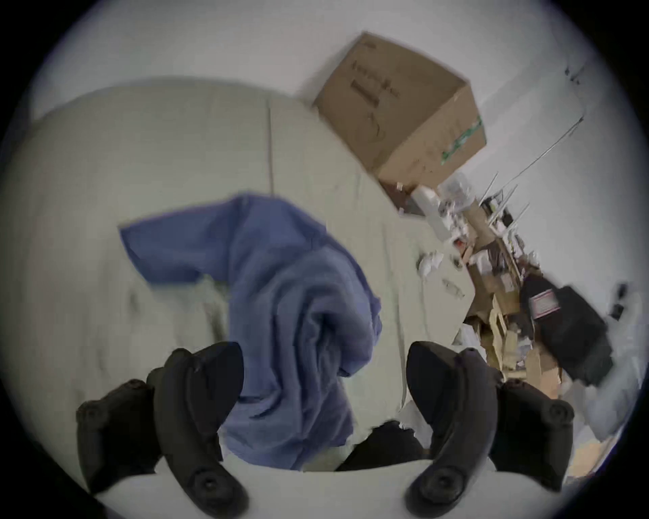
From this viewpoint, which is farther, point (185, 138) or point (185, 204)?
point (185, 138)

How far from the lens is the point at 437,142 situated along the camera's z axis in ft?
1.775

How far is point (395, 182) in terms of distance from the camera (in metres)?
0.723

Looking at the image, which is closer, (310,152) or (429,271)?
(310,152)

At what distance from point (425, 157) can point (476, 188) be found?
44.62 inches

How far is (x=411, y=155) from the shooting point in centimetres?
58.6

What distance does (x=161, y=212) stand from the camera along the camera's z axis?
0.198 metres

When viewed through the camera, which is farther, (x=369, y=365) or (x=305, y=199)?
(x=305, y=199)

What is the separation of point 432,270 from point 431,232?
0.867 feet

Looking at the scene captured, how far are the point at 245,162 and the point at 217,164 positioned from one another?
0.185ft

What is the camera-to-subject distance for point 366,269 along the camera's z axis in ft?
1.219

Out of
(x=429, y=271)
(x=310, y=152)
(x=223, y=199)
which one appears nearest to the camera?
(x=223, y=199)

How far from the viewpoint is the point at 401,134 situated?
1.698ft

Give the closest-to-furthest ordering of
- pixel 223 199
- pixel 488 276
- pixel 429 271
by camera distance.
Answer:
pixel 223 199
pixel 429 271
pixel 488 276

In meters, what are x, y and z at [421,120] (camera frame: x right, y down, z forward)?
(0.303, -0.443, 0.451)

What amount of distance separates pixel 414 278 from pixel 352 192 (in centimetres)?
28.2

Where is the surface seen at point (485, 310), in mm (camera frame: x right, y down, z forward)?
(923, 289, 829)

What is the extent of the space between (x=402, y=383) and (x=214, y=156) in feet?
1.797

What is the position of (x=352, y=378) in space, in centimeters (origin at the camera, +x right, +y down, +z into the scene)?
(4.0, 17.3, 24.5)

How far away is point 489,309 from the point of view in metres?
0.814

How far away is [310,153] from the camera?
18.44 inches

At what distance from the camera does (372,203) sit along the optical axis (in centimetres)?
51.9

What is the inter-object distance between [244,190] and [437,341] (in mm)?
544
